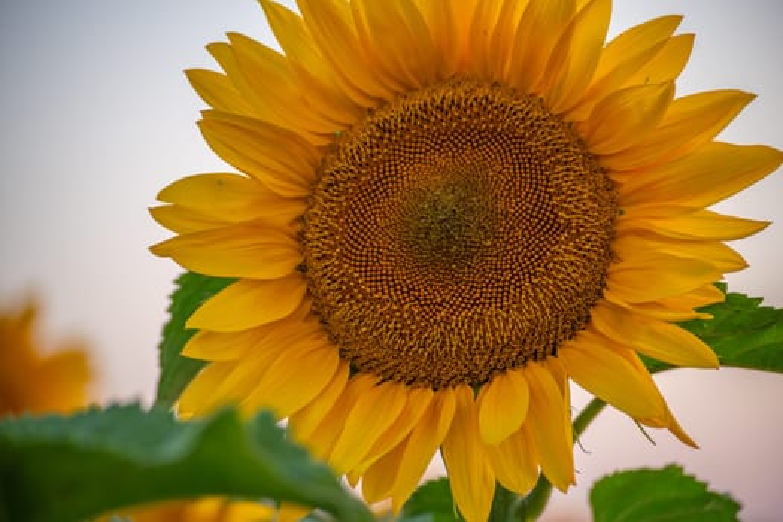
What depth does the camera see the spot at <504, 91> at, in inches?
25.0 inches
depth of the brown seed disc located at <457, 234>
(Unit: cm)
63.2 centimeters
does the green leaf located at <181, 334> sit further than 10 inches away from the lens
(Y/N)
Y
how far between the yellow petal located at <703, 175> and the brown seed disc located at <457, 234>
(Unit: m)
0.102 meters
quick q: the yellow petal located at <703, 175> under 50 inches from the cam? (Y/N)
Y
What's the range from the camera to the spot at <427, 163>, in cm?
64.8 centimeters
